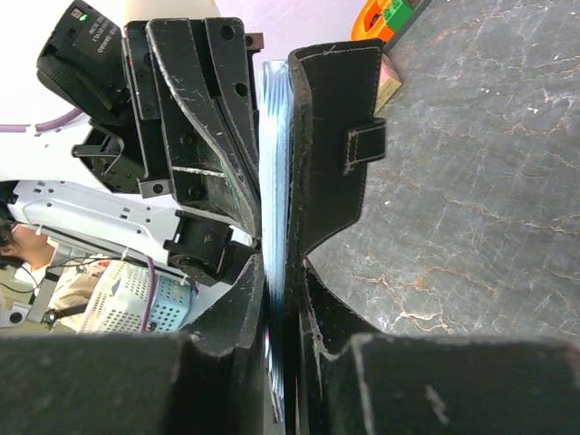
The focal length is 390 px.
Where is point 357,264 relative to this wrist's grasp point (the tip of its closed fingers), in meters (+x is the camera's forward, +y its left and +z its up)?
(0.248, -0.072, -0.030)

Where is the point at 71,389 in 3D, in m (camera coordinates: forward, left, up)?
(0.031, 0.018, -0.014)

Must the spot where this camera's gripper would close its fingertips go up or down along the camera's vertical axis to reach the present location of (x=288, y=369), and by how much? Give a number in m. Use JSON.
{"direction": "down", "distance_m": 0.022}

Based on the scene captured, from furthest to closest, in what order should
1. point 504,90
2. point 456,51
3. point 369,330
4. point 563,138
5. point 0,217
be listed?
point 0,217, point 456,51, point 504,90, point 563,138, point 369,330

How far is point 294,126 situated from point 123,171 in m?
0.29

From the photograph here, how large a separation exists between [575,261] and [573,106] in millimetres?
108

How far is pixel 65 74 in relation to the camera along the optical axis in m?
0.26

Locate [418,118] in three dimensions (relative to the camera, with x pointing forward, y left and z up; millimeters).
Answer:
(405, -132, 102)

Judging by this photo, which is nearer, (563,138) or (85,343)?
(85,343)

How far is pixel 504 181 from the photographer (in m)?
0.28

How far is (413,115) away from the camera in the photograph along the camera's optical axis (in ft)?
1.36

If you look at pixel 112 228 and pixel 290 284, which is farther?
pixel 112 228

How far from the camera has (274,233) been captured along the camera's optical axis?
0.324ft

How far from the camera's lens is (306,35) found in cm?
71.9

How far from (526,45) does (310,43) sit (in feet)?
1.56

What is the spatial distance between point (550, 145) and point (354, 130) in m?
0.20

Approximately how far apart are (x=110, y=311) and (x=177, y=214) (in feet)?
1.39

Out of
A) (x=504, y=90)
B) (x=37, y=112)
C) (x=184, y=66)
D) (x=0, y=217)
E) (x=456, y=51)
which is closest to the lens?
(x=184, y=66)

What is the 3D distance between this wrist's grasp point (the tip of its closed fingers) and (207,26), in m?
0.14

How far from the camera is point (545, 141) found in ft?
0.87

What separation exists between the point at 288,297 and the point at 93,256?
82.1 cm

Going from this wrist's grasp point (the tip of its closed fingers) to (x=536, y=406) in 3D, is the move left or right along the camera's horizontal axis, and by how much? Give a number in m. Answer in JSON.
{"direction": "right", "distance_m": 0.023}

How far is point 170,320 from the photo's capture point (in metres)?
0.87

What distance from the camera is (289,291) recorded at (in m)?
0.10

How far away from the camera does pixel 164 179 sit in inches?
9.21

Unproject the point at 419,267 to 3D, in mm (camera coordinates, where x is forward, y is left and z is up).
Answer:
(319, -105, -41)

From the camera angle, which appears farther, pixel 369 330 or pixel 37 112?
pixel 37 112
